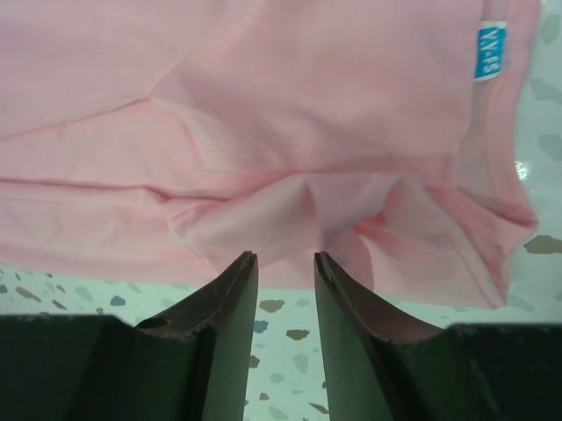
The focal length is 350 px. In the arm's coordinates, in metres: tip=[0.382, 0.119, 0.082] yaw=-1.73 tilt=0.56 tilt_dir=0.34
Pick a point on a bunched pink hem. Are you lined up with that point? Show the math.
Bunched pink hem: pixel (290, 210)
Spot straight below the gripper: (311, 214)
Error right in the picture ≈ -0.011 m
Error up in the picture ≈ 0.002 m
Picture right, in the arm's axes = (cos(yaw), sin(yaw)) = (cos(-1.73), sin(-1.73)) = (-0.159, -0.987)
Picture up, in the arm's axes = (-sin(yaw), cos(yaw)) = (0.987, -0.159)
Move = error right × picture right + error up × picture up = -0.011 × (-0.159, -0.987) + 0.002 × (0.987, -0.159) = (0.004, 0.011) m
New position = tip + move = (0.382, 0.119) + (0.004, 0.011) = (0.386, 0.130) m
Length of the move = √(0.004² + 0.011²) = 0.012 m
Lined up (within 0.02 m)? 0.012 < 0.02, so yes
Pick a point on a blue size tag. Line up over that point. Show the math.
Blue size tag: pixel (493, 50)
Spot straight below the gripper: (311, 214)
Error right in the picture ≈ 0.080 m
Error up in the picture ≈ 0.085 m
Picture right, in the arm's axes = (cos(yaw), sin(yaw)) = (cos(-1.73), sin(-1.73)) = (-0.159, -0.987)
Picture up, in the arm's axes = (-sin(yaw), cos(yaw)) = (0.987, -0.159)
Move = error right × picture right + error up × picture up = 0.080 × (-0.159, -0.987) + 0.085 × (0.987, -0.159) = (0.071, -0.092) m
New position = tip + move = (0.382, 0.119) + (0.071, -0.092) = (0.453, 0.027) m
Length of the move = √(0.071² + (-0.092)²) = 0.116 m
Already lined up (within 0.02 m)? 0.116 ≥ 0.02, so no
